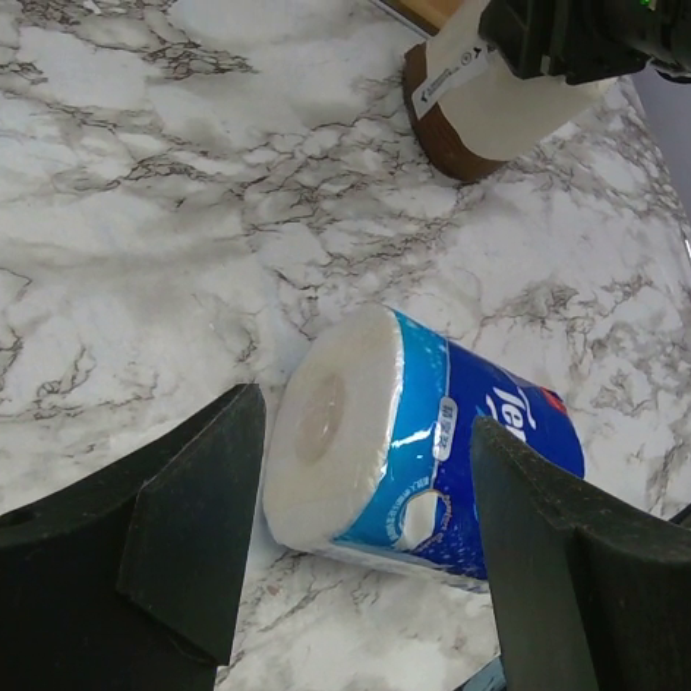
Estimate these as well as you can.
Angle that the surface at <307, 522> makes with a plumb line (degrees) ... 0°
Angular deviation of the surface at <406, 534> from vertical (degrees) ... 42°
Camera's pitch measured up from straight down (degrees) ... 38°
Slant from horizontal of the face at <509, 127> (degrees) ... 87°
